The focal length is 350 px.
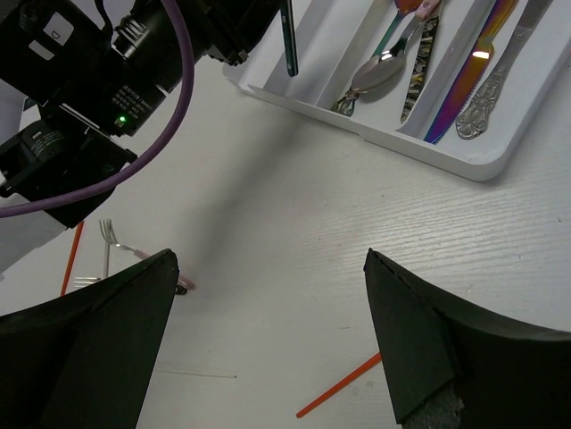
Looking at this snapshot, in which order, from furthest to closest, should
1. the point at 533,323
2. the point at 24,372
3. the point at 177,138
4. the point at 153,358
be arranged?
1. the point at 177,138
2. the point at 533,323
3. the point at 153,358
4. the point at 24,372

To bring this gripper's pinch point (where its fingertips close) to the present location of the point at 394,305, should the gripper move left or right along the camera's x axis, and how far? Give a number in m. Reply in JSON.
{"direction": "right", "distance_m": 0.041}

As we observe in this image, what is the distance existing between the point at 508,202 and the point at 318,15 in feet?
1.02

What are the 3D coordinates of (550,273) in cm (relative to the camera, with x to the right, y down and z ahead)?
(20.6, 4.1, 26.8)

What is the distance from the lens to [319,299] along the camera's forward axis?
356mm

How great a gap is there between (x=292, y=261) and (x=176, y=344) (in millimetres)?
189

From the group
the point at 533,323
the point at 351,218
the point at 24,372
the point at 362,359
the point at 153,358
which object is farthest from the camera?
the point at 351,218

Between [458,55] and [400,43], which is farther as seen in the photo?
[400,43]

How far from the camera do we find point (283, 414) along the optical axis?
34.7 centimetres

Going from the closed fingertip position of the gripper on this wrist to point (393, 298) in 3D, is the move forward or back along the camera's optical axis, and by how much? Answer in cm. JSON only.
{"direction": "back", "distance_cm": 3.7}

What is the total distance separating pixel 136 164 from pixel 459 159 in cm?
25.7

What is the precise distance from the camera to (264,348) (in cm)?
37.4

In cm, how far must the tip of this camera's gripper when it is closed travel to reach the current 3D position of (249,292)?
26.0

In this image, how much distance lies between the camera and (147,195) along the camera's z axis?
52.4 cm

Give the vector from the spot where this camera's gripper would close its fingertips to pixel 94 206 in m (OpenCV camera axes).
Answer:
(-0.155, -0.028, 0.143)

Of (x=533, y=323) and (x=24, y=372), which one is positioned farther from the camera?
(x=533, y=323)

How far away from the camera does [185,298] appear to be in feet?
1.46

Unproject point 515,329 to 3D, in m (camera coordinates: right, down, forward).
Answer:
(0.047, 0.022, 0.070)

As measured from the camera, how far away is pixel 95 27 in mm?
246

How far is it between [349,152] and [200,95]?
26.5 centimetres

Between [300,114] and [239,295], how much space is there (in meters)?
0.23

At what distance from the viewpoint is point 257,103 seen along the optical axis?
45.7 centimetres

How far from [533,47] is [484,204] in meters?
0.15

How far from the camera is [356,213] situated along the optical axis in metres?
0.36

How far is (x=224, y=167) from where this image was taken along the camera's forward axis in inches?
18.12

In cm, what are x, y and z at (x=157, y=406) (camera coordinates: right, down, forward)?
(-15.8, 23.0, 42.7)
